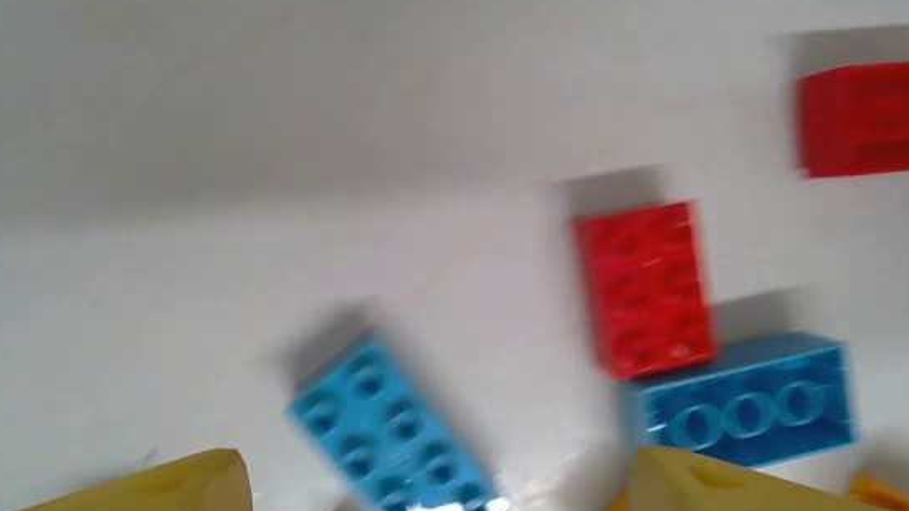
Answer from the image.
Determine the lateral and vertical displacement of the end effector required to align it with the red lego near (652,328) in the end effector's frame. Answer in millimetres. right by 62 mm; down by 32 mm
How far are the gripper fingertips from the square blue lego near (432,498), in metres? 0.096 m
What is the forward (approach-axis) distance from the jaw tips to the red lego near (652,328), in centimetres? 8.8 cm
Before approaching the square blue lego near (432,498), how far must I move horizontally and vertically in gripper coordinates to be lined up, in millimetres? left by 1 mm; down by 72 mm
